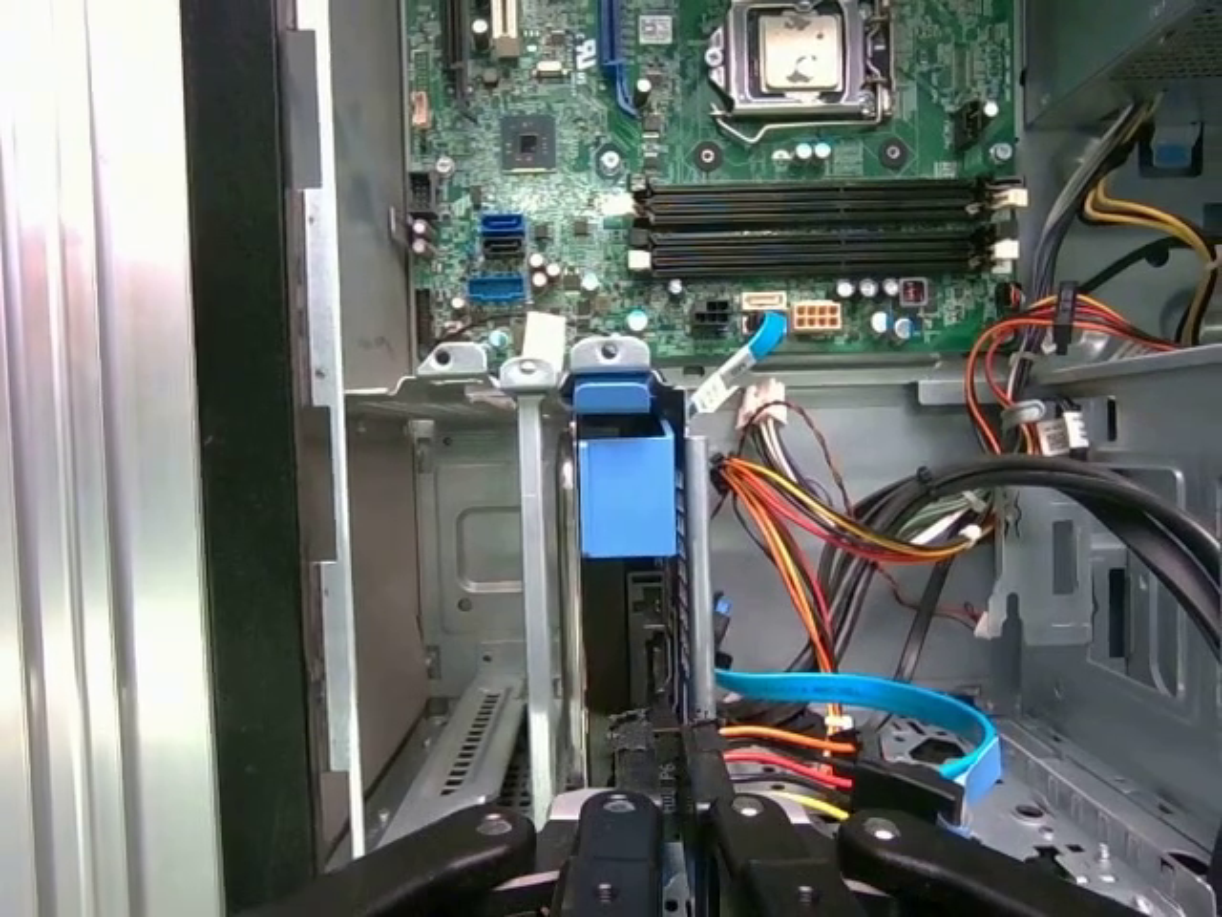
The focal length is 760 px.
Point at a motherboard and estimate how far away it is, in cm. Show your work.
Location: (663, 172)
Endpoints: (409, 181), (1012, 181)
Size in the image = 1012 − 409 = 603 px
Real size ≈ 24.0 cm
Distance = focal length × real size / size in the image = 760 × 24.0 / 603 = 30.2 cm
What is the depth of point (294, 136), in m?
0.153
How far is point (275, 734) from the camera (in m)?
0.152
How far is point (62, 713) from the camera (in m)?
0.328
